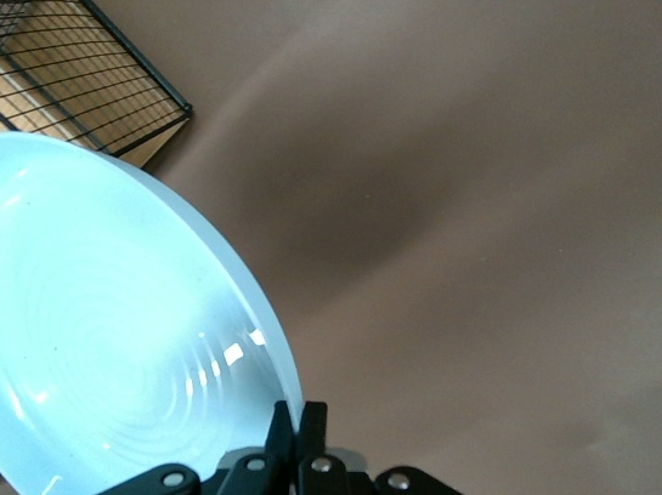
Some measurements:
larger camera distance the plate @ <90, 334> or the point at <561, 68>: The point at <561, 68>
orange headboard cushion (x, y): Not in the image
